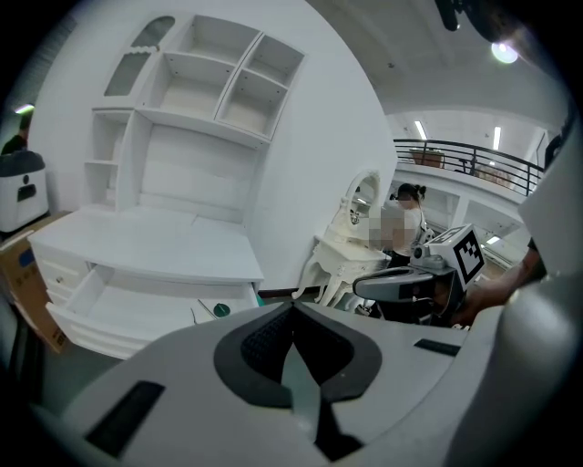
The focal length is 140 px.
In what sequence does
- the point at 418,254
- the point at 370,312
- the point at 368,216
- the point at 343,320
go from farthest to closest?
the point at 368,216 → the point at 370,312 → the point at 418,254 → the point at 343,320

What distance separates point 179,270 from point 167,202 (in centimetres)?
61.7

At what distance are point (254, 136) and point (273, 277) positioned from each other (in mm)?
1144

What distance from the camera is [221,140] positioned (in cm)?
68.7

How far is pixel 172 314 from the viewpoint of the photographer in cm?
30.9

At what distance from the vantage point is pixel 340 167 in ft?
3.743

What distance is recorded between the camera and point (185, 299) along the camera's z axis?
1.240 ft

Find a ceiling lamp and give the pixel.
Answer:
(504, 52)

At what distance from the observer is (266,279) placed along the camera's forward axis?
1.256 meters

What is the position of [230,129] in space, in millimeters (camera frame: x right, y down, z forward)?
(-284, -491, 526)

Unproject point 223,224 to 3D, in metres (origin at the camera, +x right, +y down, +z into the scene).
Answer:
(-0.411, -0.059, 0.799)

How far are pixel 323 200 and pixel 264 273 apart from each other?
0.851 meters

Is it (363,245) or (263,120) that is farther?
(363,245)

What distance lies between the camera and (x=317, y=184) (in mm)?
1110

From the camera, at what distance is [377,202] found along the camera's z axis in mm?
1514

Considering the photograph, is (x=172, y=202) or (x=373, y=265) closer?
(x=172, y=202)

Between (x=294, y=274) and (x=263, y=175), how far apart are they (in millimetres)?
1041

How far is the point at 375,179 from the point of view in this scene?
135.2cm
